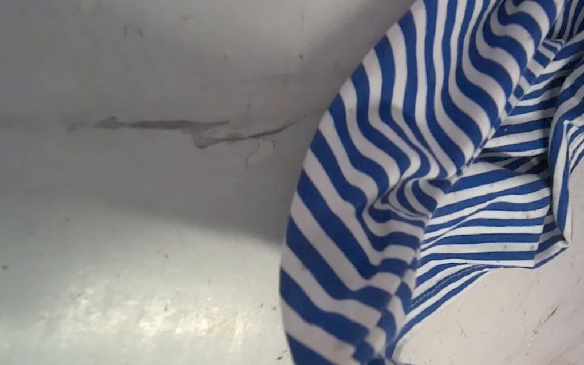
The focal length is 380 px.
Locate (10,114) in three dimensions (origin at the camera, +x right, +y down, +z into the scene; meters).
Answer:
(-0.061, -0.013, 0.099)

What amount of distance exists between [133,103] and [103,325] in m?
0.061

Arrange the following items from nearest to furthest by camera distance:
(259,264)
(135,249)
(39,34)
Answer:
(39,34), (135,249), (259,264)

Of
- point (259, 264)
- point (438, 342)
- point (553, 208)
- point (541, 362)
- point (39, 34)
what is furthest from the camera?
point (541, 362)

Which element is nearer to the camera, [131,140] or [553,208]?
[131,140]

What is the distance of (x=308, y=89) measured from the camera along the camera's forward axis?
13.0cm

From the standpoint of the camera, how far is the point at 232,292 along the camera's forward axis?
0.448 ft

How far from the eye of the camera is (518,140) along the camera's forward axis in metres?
0.159

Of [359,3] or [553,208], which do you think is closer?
[359,3]

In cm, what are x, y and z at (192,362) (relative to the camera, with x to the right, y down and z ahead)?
(-3.4, 5.9, 13.7)

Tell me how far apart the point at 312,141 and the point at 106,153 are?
56 millimetres

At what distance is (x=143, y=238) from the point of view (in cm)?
11.9

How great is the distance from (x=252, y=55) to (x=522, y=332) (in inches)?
10.91

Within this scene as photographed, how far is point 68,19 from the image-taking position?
99mm

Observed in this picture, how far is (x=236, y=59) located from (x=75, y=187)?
0.052 metres

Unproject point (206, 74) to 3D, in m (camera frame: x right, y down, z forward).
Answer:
(-0.022, -0.027, 0.115)

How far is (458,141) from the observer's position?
5.31 inches

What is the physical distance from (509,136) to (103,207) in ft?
0.501

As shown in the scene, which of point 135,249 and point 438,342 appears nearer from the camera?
point 135,249

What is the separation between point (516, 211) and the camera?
16.9cm

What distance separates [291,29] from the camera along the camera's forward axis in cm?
12.2

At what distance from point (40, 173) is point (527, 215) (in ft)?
0.613

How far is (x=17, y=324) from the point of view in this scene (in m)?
0.110
